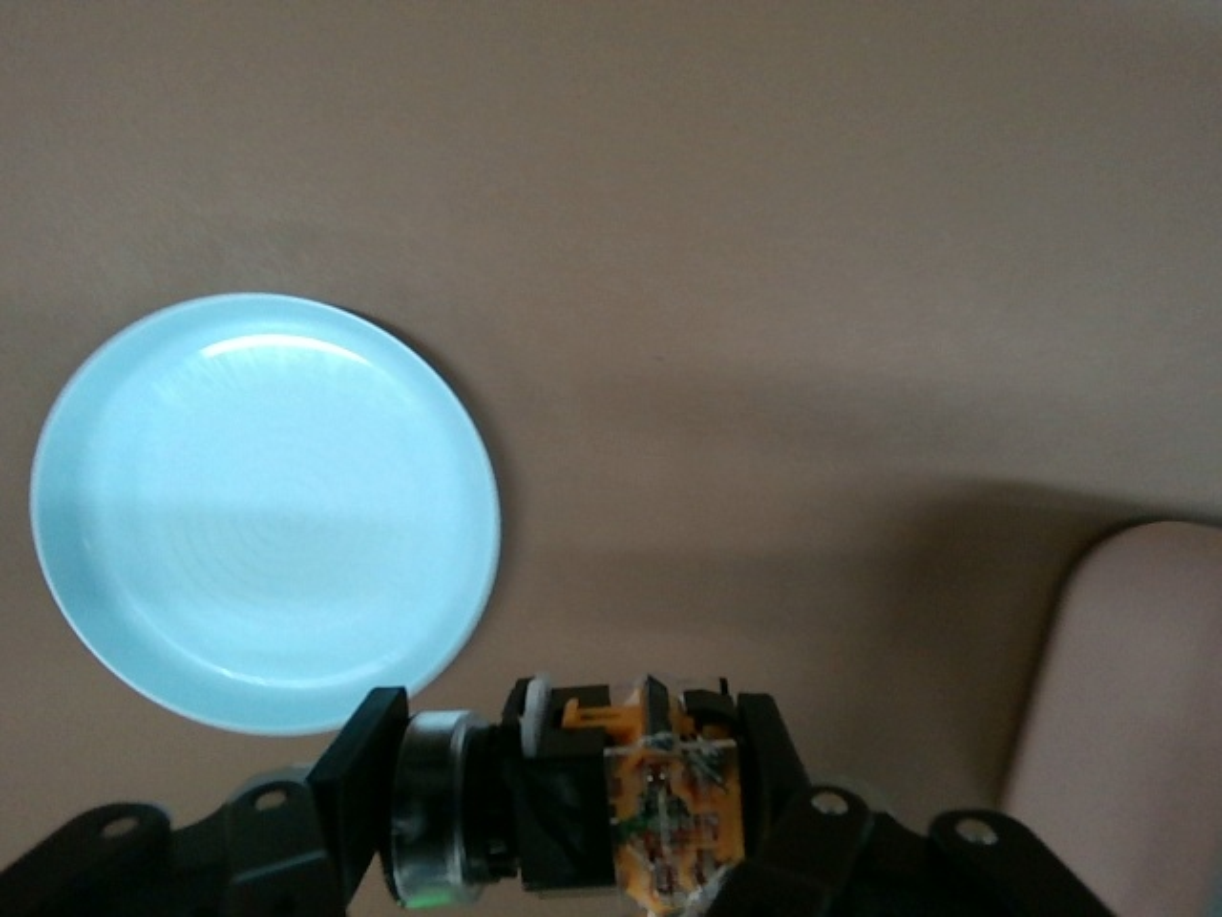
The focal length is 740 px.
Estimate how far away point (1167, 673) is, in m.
0.28
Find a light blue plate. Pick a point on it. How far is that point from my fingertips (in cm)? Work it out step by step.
Where the fingertips would meet: at (570, 746), depth ≈ 16.4 cm
Light blue plate: at (264, 514), depth ≈ 31.0 cm
Ahead = object depth − fingertip depth = 31.0 − 16.4 = 14.6 cm
Right of the fingertips ≈ -13.8 cm
Down from the fingertips ≈ -4.2 cm
Straight-line distance = √(ahead² + right² + down²) = √(14.6² + (-13.8)² + (-4.2)²) = 20.5 cm
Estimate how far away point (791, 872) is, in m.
0.09
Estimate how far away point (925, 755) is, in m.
0.37
